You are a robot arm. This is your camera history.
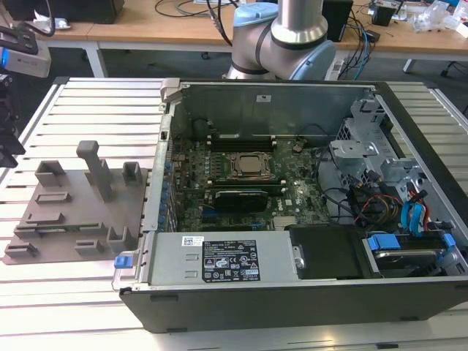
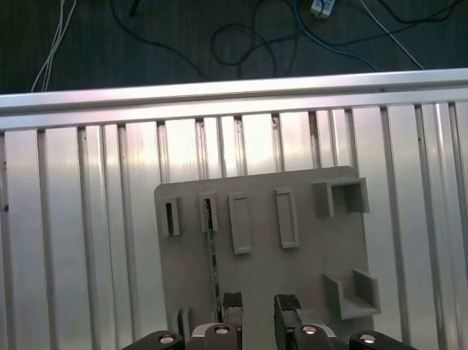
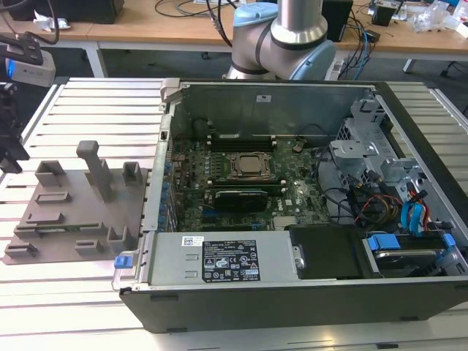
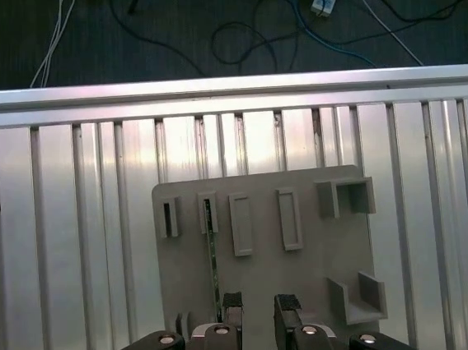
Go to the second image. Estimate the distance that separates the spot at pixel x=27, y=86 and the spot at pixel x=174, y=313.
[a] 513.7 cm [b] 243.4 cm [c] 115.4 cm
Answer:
[c] 115.4 cm
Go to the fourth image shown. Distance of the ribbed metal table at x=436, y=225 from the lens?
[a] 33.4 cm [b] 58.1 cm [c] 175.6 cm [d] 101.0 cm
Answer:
[a] 33.4 cm
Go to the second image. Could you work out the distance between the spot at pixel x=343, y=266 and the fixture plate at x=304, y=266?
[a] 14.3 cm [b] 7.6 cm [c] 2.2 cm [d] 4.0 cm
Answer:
[d] 4.0 cm
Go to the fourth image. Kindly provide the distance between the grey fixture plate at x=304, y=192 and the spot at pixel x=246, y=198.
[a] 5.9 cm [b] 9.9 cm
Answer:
[a] 5.9 cm
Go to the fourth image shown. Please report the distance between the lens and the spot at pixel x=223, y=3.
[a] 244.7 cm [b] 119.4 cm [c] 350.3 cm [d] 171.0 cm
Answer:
[b] 119.4 cm
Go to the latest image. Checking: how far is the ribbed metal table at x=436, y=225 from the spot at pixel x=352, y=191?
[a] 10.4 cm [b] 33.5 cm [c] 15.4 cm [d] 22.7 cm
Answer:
[a] 10.4 cm
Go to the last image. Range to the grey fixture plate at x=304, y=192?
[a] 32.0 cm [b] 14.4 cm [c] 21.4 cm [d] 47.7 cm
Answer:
[a] 32.0 cm
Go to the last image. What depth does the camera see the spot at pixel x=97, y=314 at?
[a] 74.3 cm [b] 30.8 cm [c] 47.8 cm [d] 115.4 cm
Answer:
[b] 30.8 cm
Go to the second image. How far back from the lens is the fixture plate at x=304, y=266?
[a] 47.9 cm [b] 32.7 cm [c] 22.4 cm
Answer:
[b] 32.7 cm
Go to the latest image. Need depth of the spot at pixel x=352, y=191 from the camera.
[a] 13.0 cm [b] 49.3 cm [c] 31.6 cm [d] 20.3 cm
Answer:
[c] 31.6 cm
